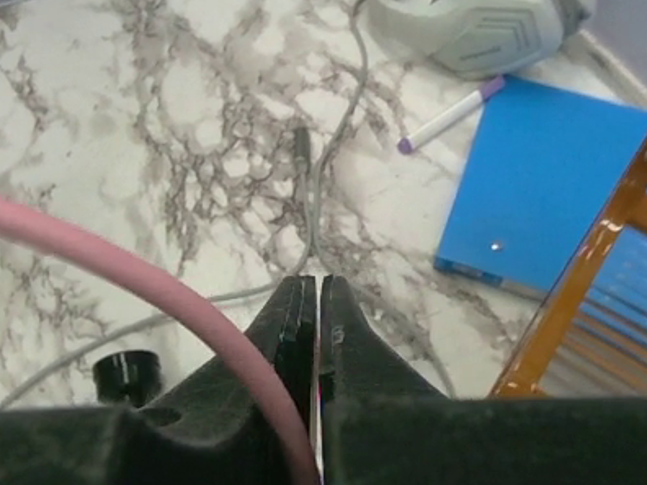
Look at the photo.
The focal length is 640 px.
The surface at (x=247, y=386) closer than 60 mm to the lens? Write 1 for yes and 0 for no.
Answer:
0
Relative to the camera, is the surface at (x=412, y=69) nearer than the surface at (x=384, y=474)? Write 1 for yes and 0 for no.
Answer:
0
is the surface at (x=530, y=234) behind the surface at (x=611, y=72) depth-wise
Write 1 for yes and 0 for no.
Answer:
0
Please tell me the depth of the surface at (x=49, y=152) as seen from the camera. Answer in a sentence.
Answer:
From the viewpoint of this photo, the surface at (x=49, y=152) is 536 mm away.
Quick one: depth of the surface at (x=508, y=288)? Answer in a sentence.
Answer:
From where the picture was taken, the surface at (x=508, y=288) is about 458 mm away.
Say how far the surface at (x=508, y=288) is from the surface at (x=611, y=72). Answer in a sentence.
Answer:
Between the surface at (x=508, y=288) and the surface at (x=611, y=72), the distance is 280 mm.
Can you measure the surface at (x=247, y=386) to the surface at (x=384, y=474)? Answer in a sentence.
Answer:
Going straight from the surface at (x=247, y=386) to the surface at (x=384, y=474) covers 53 mm.
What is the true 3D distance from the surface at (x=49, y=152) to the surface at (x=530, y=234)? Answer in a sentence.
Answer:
The surface at (x=49, y=152) and the surface at (x=530, y=234) sit about 393 mm from each other.
